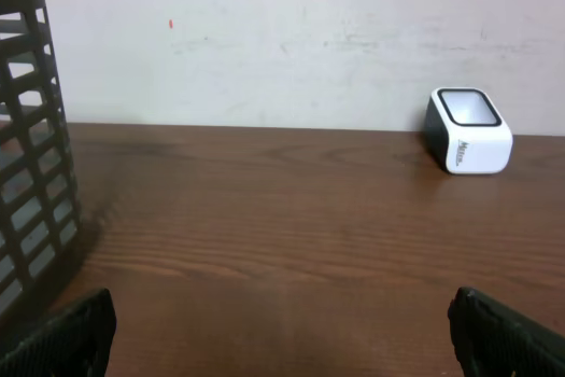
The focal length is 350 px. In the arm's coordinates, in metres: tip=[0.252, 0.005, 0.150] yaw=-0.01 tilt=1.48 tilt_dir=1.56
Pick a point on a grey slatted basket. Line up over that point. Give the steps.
Grey slatted basket: at (4, 199)
Spot straight below the gripper: below the image
Gap right in the image ≈ -0.176 m
Gap up in the image ≈ 0.121 m
Image right, in the arm's axes = (cos(yaw), sin(yaw)) = (cos(-0.01), sin(-0.01)) = (1.000, -0.010)
Image up, in the arm's axes = (-sin(yaw), cos(yaw)) = (0.010, 1.000)
Move = gap right × image right + gap up × image up = -0.176 × (1.000, -0.010) + 0.121 × (0.010, 1.000) = (-0.175, 0.123) m
Goal = tip + move = (0.252, 0.005) + (-0.175, 0.123) = (0.077, 0.128) m
Length of the move = √((-0.175)² + 0.123²) = 0.214 m
Lined up to begin with (within 0.02 m)? 0.214 ≥ 0.02, so no
